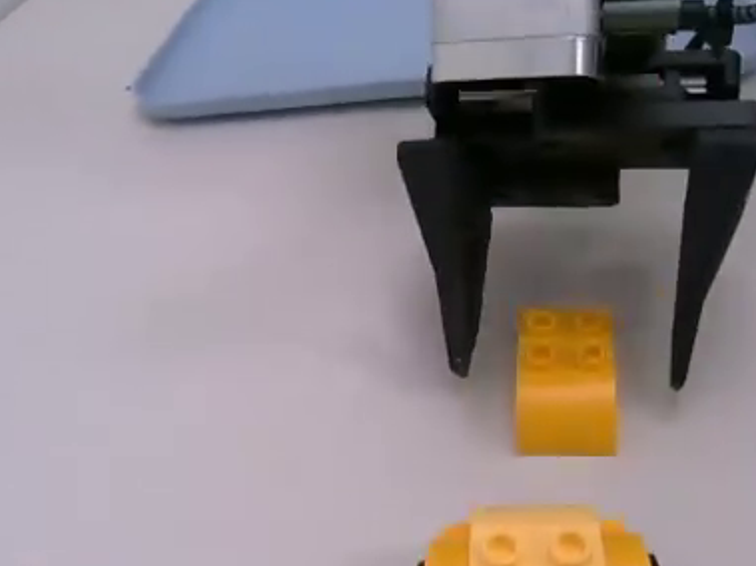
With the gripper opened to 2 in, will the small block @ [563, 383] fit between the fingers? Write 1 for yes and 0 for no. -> 1
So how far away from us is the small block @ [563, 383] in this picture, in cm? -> 24.5 cm
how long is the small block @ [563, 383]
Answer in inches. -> 2.0 in
